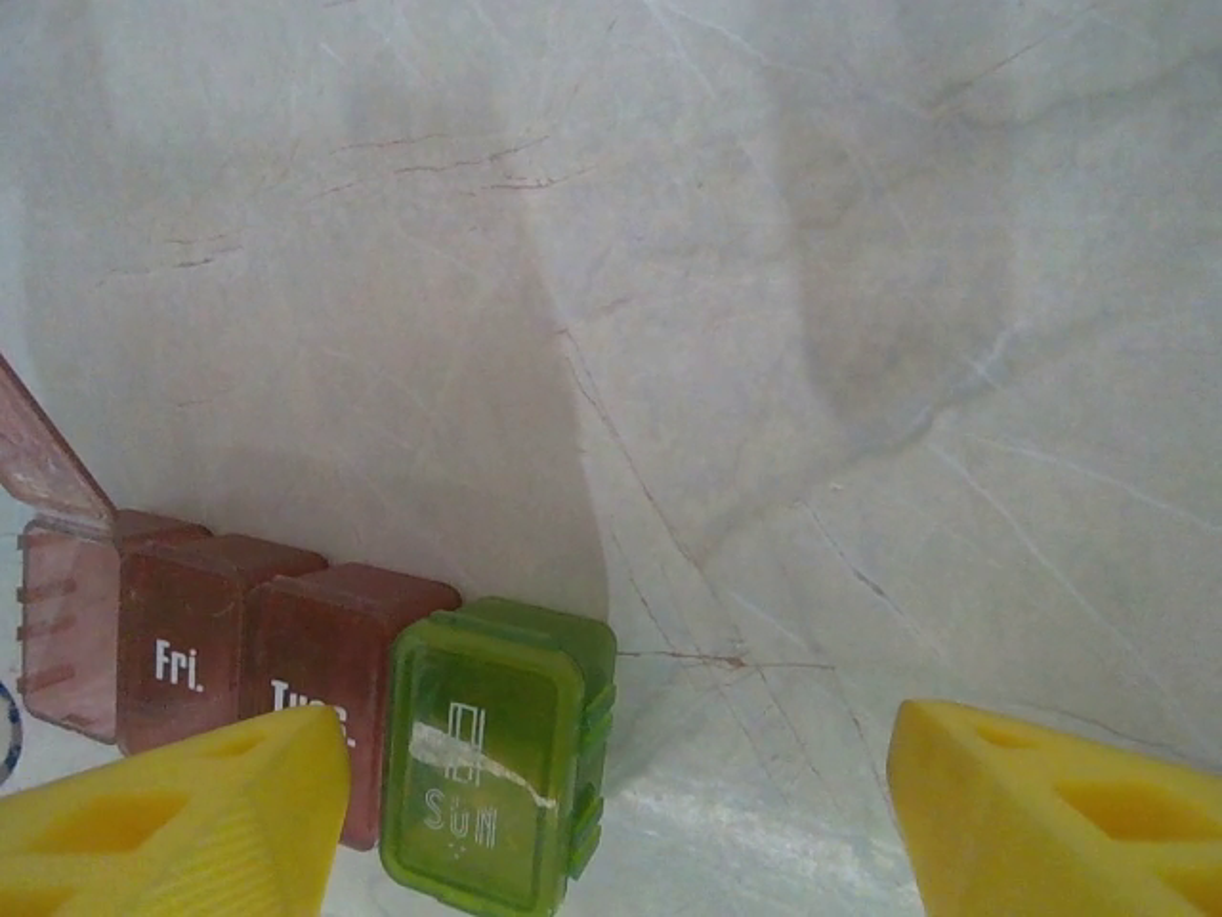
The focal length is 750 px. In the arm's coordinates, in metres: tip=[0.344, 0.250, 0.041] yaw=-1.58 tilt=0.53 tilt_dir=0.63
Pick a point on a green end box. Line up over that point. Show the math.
Green end box: pixel (503, 686)
Where the gripper would land: (671, 676)
Gap right in the picture ≈ -0.017 m
Gap up in the picture ≈ 0.005 m
Picture right, in the arm's axes = (cos(yaw), sin(yaw)) = (cos(-1.58), sin(-1.58)) = (-0.009, -1.000)
Picture up, in the arm's axes = (-sin(yaw), cos(yaw)) = (1.000, -0.009)
Move = gap right · picture right + gap up · picture up = -0.017 · (-0.009, -1.000) + 0.005 · (1.000, -0.009) = (0.005, 0.017) m
Target = tip + move = (0.344, 0.250) + (0.005, 0.017) = (0.349, 0.267) m
Length of the move = √(0.005² + 0.017²) = 0.018 m
Already lined up (within 0.02 m)? 0.018 < 0.02, so yes
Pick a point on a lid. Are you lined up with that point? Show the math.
Lid: pixel (44, 472)
Where the gripper would land: (671, 676)
Gap right in the picture ≈ -0.099 m
Gap up in the picture ≈ 0.033 m
Picture right, in the arm's axes = (cos(yaw), sin(yaw)) = (cos(-1.58), sin(-1.58)) = (-0.009, -1.000)
Picture up, in the arm's axes = (-sin(yaw), cos(yaw)) = (1.000, -0.009)
Move = gap right · picture right + gap up · picture up = -0.099 · (-0.009, -1.000) + 0.033 · (1.000, -0.009) = (0.034, 0.099) m
Target = tip + move = (0.344, 0.250) + (0.034, 0.099) = (0.378, 0.349) m
Length of the move = √(0.034² + 0.099²) = 0.105 m
Lined up (within 0.02 m)? 0.105 ≥ 0.02, so no
